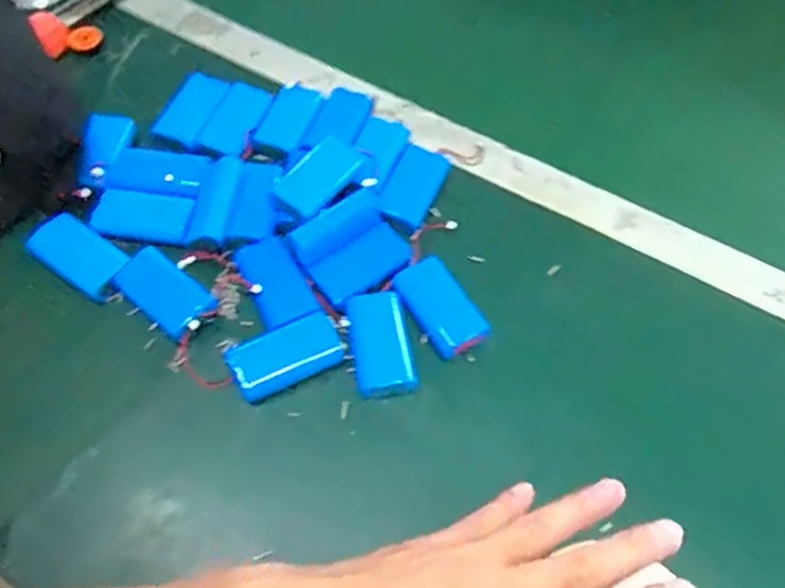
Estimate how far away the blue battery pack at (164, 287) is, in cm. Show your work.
Edge pixels: (131, 257), (197, 317)
Physical span ≈ 5.9 cm
Span in the image = √((197 − 131)² + (317 − 257)²) = 89 px
Focal length ≈ 690 px
Depth = focal length × physical span ÷ span in the image = 690 × 5.9 ÷ 89 = 45.7 cm
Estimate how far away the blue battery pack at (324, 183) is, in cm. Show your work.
Edge pixels: (288, 211), (356, 149)
Physical span ≈ 6.7 cm
Span in the image = √((356 − 288)² + (211 − 149)²) = 92 px
Depth = focal length × physical span ÷ span in the image = 690 × 6.7 ÷ 92 = 50.2 cm
